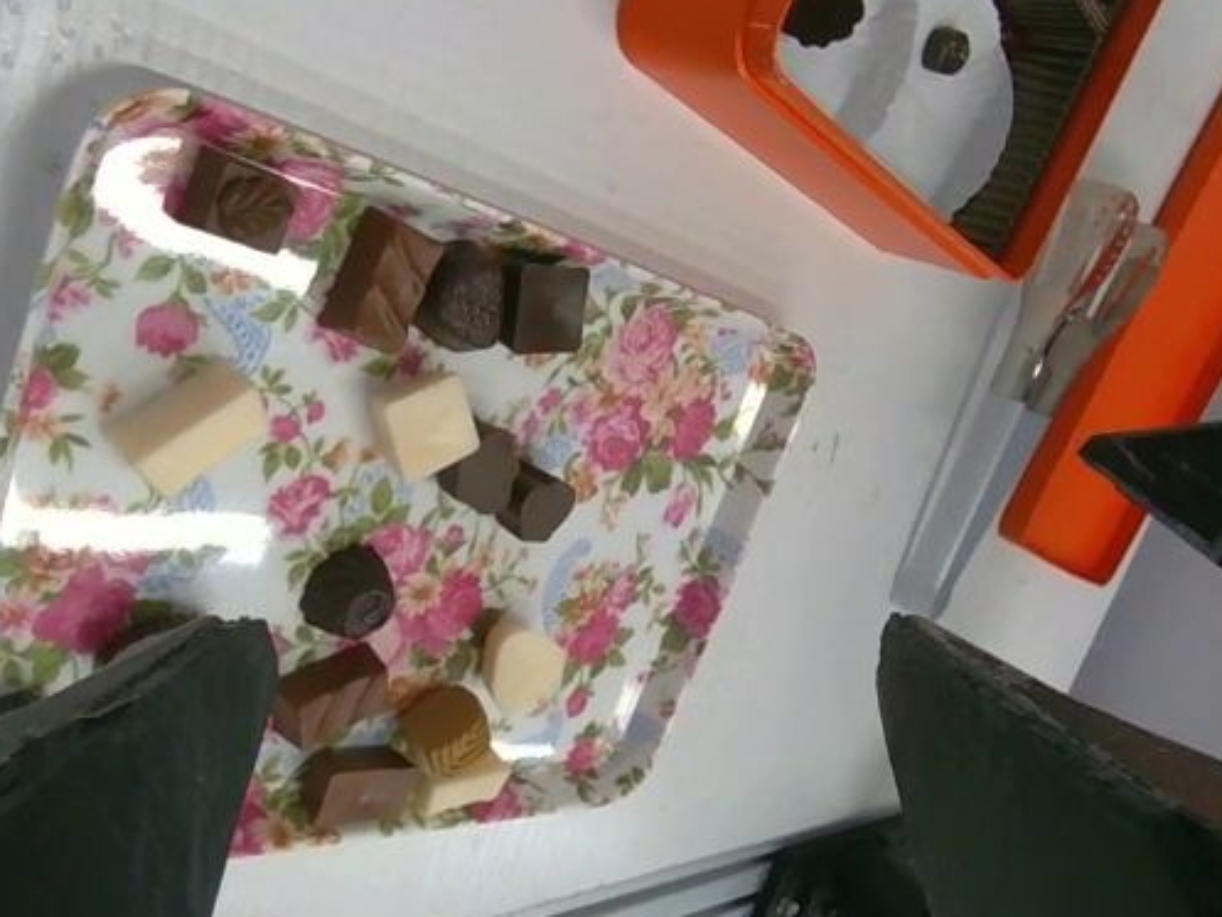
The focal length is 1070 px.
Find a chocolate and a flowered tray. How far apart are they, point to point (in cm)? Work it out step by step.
Chocolate: at (389, 259), depth ≈ 28.5 cm
Flowered tray: at (650, 414), depth ≈ 39.8 cm
Gap in the image plane ≈ 8.4 cm
Depth gap = 39.8 - 28.5 = 11.3 cm
Total distance = sqrt(gap in the image plane^2 + depth gap^2) = sqrt(8.4^2 + 11.3^2) = 14.1 cm
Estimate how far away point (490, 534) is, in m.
0.366
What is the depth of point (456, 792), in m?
0.380
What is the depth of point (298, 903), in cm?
38.2
